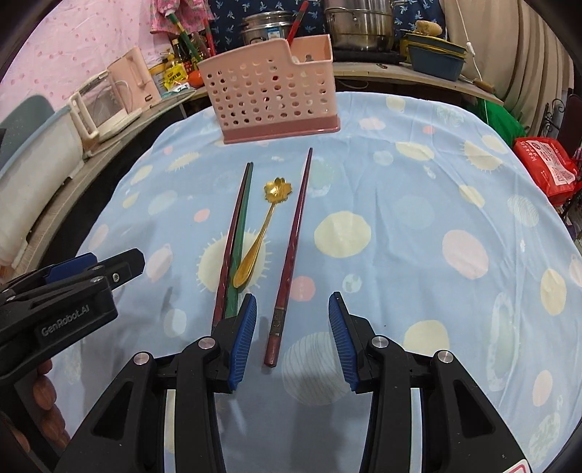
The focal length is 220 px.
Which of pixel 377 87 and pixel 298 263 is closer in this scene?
pixel 298 263

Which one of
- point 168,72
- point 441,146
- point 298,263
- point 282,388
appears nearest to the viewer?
point 282,388

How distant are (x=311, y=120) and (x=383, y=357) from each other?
299 millimetres

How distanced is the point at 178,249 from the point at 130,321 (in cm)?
8.7

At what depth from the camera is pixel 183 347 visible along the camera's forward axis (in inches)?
5.54

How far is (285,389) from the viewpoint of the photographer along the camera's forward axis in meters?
0.117

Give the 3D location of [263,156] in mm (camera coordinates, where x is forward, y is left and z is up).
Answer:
(273, 37, 113)

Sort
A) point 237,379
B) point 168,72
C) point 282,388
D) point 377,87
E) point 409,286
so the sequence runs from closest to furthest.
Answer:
point 237,379, point 282,388, point 409,286, point 377,87, point 168,72

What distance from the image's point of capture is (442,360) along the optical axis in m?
0.061

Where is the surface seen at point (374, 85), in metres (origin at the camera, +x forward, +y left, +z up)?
(0.565, -0.267, 0.520)

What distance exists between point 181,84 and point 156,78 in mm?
175

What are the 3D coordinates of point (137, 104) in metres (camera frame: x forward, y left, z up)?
(0.499, 0.510, 0.460)

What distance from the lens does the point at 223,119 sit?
11.64 inches

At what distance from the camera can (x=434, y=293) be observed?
132mm

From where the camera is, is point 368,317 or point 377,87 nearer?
point 368,317

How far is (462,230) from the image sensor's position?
156 millimetres

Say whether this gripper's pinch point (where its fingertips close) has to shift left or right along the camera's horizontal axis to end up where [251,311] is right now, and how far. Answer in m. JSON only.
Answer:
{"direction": "left", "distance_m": 0.022}

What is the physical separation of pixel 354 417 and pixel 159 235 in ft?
0.805

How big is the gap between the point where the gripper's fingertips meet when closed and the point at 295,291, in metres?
0.028

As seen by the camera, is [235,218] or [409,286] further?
[235,218]

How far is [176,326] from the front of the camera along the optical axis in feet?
0.498

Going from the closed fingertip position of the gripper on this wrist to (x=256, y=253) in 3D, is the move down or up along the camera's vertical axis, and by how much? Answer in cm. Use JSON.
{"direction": "up", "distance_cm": 3.0}

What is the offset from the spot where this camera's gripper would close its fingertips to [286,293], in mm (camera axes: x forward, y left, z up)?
(27, 5, 3)

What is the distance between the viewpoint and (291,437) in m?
0.097

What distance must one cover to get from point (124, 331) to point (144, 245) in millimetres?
102

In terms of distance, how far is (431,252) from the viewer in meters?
0.151

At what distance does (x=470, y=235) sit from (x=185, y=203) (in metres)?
0.301
